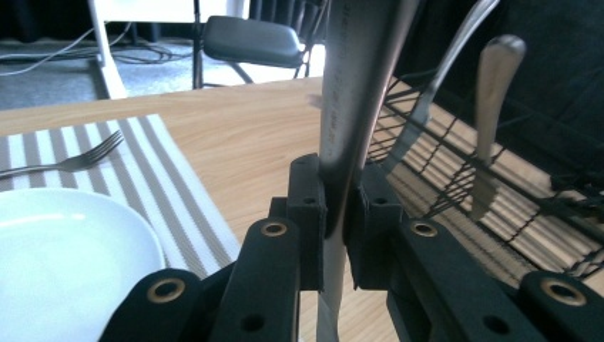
camera-to-fork located at (70, 161) distance ... 0.313 metres
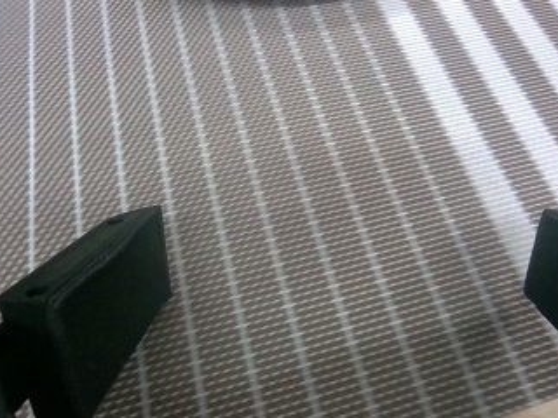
camera-to-spot at pixel (154, 164) distance ... 0.120 metres
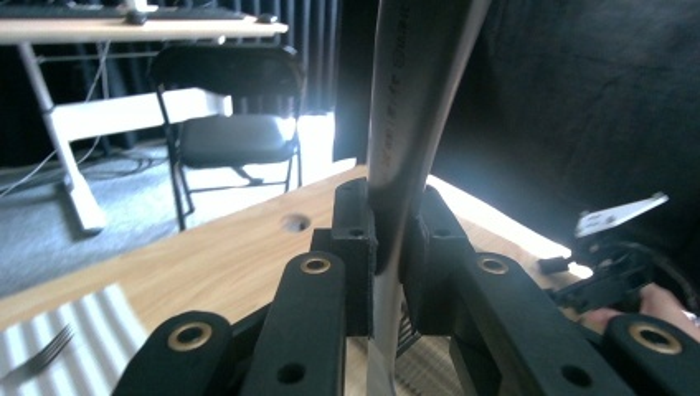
camera-to-knife located at (413, 106) distance ... 0.069 metres
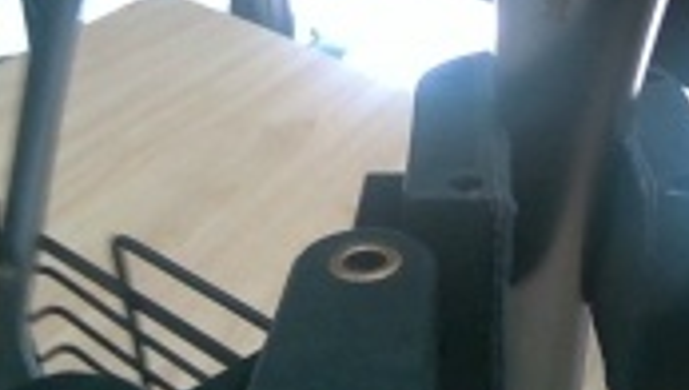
camera-to-spot at pixel (105, 85) distance ... 0.523 metres
